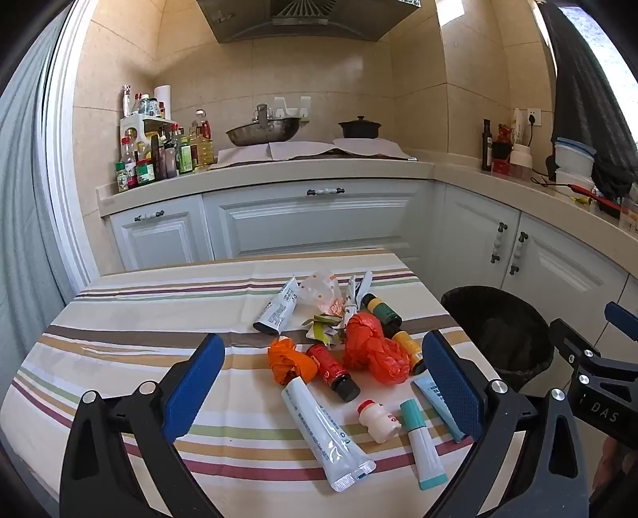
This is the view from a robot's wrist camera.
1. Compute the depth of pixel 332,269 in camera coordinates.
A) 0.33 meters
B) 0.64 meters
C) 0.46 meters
C
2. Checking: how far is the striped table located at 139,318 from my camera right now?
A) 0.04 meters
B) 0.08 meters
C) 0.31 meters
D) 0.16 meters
C
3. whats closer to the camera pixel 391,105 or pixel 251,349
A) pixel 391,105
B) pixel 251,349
B
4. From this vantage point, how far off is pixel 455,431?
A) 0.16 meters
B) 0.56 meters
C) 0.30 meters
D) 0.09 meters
A
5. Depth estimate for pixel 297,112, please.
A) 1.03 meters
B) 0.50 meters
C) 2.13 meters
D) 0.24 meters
A
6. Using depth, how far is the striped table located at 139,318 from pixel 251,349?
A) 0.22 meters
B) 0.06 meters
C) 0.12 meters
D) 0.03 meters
A
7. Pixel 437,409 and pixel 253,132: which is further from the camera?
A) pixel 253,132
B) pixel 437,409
A
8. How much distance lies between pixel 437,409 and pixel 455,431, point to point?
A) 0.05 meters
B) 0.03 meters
B
